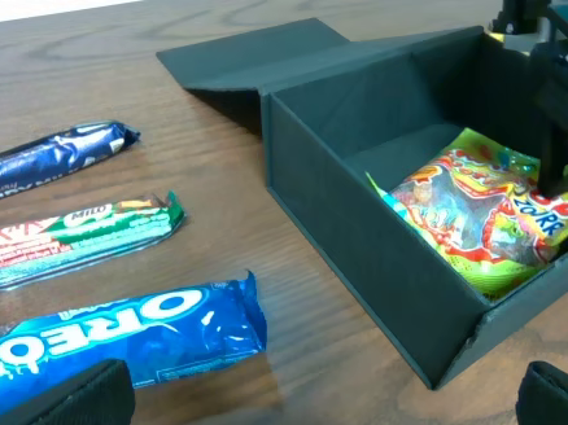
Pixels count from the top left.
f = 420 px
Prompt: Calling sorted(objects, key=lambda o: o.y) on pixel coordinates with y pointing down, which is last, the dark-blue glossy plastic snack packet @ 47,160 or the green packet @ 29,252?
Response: the green packet

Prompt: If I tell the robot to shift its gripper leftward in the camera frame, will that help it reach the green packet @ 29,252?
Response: yes

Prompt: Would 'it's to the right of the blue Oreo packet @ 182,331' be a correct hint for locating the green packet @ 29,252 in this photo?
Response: no

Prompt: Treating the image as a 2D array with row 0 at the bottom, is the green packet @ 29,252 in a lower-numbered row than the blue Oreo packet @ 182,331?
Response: no

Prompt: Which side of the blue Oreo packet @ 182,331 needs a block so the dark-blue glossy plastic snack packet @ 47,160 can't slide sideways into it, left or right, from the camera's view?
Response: left

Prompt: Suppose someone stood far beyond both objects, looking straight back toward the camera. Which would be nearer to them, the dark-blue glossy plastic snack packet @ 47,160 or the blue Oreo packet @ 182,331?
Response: the dark-blue glossy plastic snack packet

